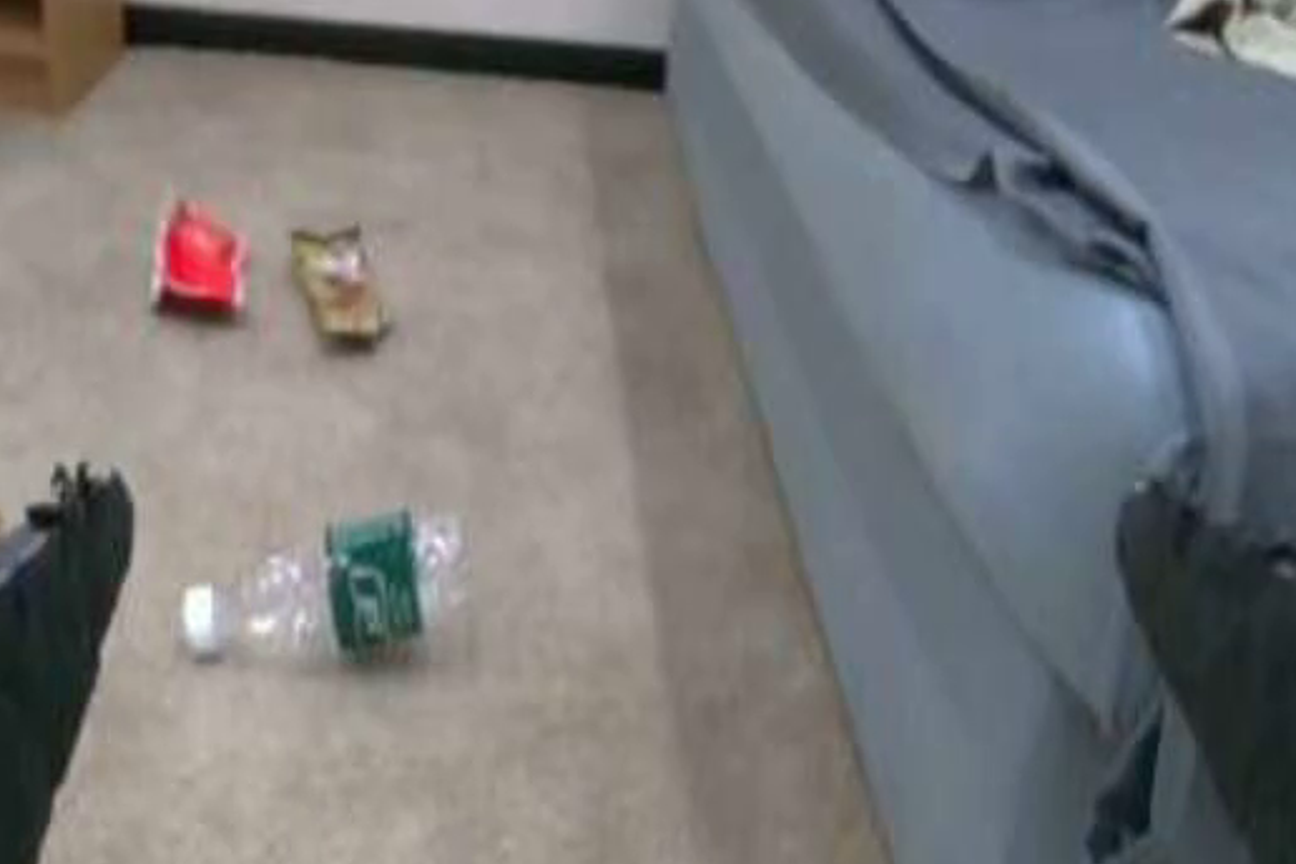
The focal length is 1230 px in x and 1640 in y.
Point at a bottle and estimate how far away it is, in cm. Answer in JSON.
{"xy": [385, 576], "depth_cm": 74.8}
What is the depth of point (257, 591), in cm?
77.6
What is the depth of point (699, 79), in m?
1.370
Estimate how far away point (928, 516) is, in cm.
62.5
